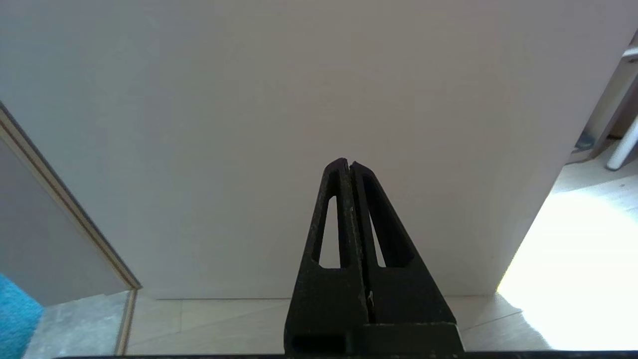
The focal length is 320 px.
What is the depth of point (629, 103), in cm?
113.6
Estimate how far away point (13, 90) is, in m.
0.482
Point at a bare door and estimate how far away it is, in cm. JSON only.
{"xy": [319, 99], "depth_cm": 48.3}
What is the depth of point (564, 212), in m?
1.040
